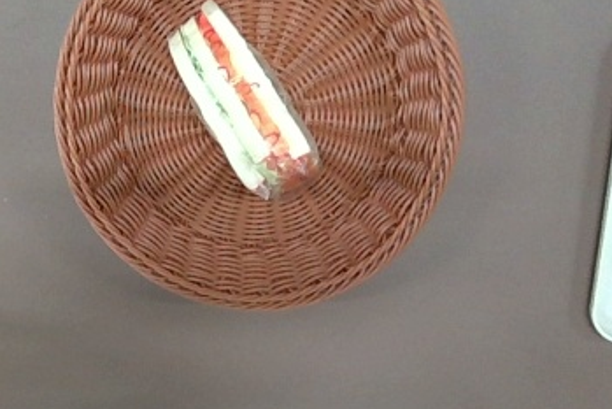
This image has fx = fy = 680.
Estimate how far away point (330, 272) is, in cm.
53.1
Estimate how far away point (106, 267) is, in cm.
58.6
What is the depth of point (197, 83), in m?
0.463
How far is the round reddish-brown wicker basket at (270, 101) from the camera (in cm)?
48.1
